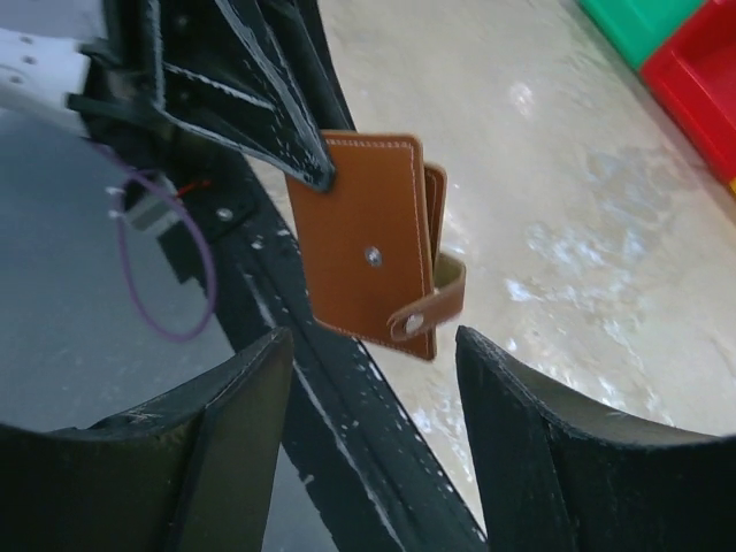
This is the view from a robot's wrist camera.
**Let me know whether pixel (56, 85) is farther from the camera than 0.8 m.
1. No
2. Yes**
1.

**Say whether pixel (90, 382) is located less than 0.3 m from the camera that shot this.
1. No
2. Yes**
1.

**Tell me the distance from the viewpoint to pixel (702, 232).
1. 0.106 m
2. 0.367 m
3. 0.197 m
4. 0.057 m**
2.

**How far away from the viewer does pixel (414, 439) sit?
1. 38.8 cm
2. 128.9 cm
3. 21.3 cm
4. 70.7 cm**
1.

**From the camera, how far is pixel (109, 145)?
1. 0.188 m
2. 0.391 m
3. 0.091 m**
2.

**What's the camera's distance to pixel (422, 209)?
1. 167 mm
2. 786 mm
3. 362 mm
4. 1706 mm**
1.

